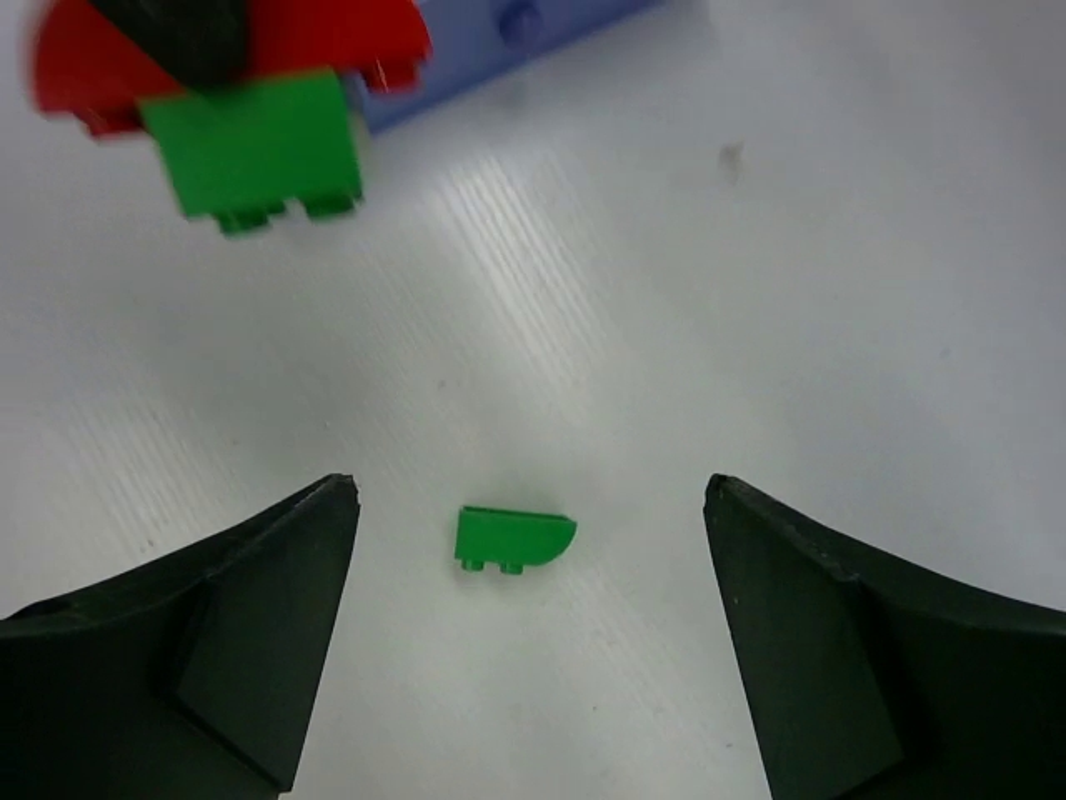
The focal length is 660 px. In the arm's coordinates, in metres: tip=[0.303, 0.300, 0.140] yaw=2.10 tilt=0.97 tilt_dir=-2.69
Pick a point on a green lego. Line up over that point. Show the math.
Green lego: at (245, 149)
Spot straight below the gripper: (496, 482)
Offset right in the image: about -0.050 m
Offset up in the image: about 0.056 m
Image right, in the arm's axes = (cos(yaw), sin(yaw)) = (cos(2.10), sin(2.10)) = (-0.505, 0.863)
Image up, in the arm's axes = (-sin(yaw), cos(yaw)) = (-0.863, -0.505)
Move = offset right * image right + offset up * image up = -0.050 * (-0.505, 0.863) + 0.056 * (-0.863, -0.505) = (-0.023, -0.071) m
Goal = tip + move = (0.303, 0.300) + (-0.023, -0.071) = (0.280, 0.229) m
Distance to move = sqrt((-0.023)^2 + (-0.071)^2) = 0.075 m
Already lined up (within 0.02 m)? 0.075 >= 0.02, so no
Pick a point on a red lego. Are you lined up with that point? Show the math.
Red lego: at (90, 74)
Spot straight below the gripper: (496, 482)
Offset right in the image: about -0.072 m
Offset up in the image: about 0.064 m
Image right, in the arm's axes = (cos(yaw), sin(yaw)) = (cos(2.10), sin(2.10)) = (-0.505, 0.863)
Image up, in the arm's axes = (-sin(yaw), cos(yaw)) = (-0.863, -0.505)
Move = offset right * image right + offset up * image up = -0.072 * (-0.505, 0.863) + 0.064 * (-0.863, -0.505) = (-0.019, -0.094) m
Goal = tip + move = (0.303, 0.300) + (-0.019, -0.094) = (0.284, 0.206) m
Distance to move = sqrt((-0.019)^2 + (-0.094)^2) = 0.096 m
Lined up (within 0.02 m)? 0.096 >= 0.02, so no
